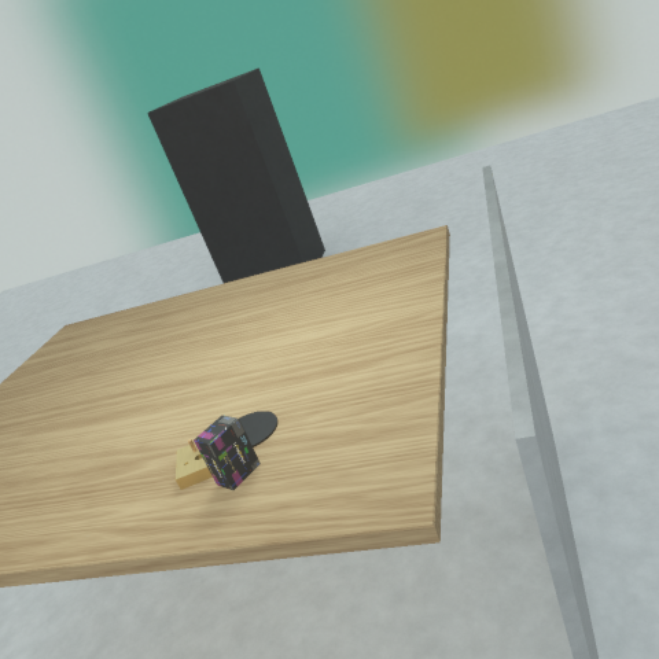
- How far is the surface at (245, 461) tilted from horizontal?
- 90°.
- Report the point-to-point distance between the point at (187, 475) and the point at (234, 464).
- 93 mm.
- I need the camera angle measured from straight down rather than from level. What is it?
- 66°.
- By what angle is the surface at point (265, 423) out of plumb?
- 90°.
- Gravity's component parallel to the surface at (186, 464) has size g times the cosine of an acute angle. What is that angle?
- 90°.
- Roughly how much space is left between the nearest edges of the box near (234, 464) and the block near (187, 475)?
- 25 mm.
